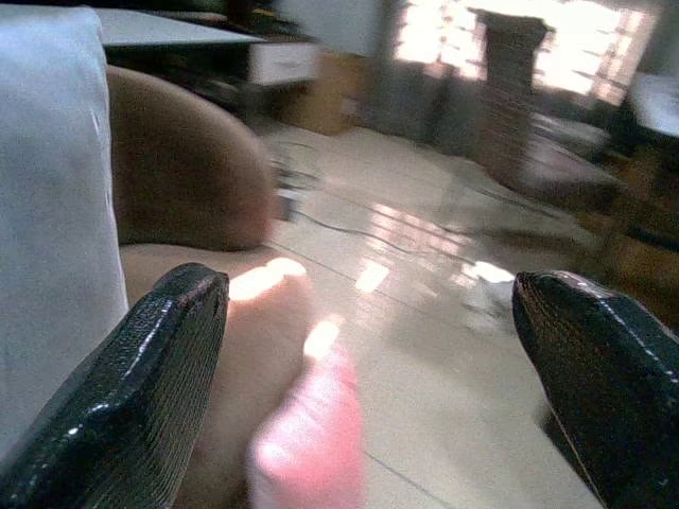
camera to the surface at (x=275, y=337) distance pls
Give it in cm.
69.5 centimetres
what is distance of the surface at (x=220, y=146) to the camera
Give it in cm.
83.6 centimetres
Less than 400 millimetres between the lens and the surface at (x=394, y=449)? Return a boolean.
false
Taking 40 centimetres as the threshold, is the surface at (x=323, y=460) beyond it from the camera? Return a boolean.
true
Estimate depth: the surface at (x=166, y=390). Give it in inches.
2.6 inches
